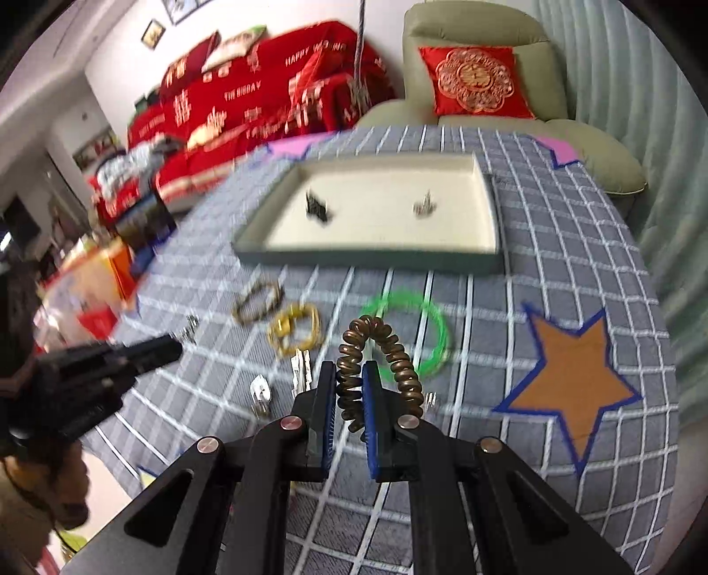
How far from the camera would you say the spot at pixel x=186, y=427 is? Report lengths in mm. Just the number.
214
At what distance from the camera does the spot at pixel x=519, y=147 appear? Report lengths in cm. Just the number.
37.7
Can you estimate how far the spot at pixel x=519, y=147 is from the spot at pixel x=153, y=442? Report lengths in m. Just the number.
0.716
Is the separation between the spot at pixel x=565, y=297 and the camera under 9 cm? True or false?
false
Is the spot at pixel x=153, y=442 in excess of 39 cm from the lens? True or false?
false
